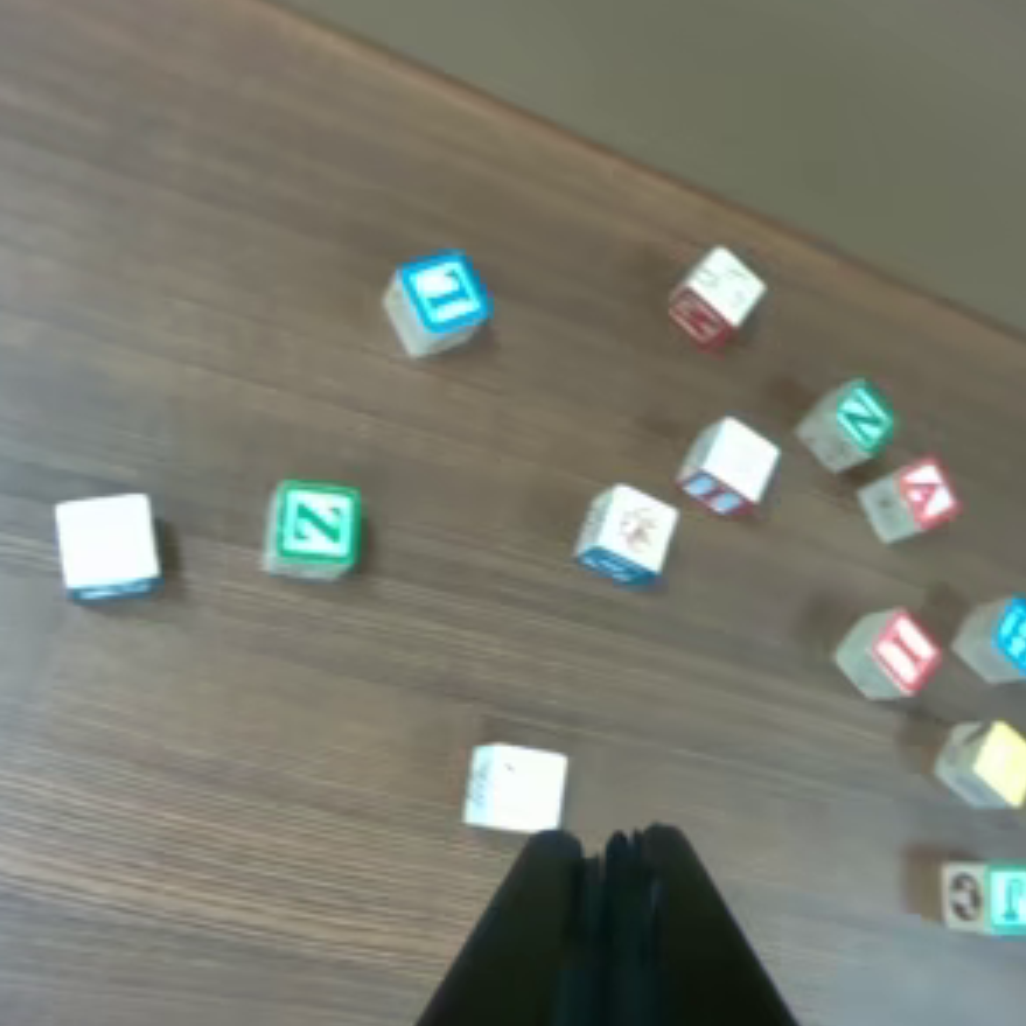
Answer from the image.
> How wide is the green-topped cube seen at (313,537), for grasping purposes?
0.035 m.
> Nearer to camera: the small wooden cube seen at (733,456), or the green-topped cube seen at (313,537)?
The green-topped cube.
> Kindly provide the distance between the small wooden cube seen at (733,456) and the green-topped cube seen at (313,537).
0.189 m.
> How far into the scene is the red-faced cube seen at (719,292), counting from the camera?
0.532 m.
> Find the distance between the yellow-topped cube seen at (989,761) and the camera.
0.520 m.
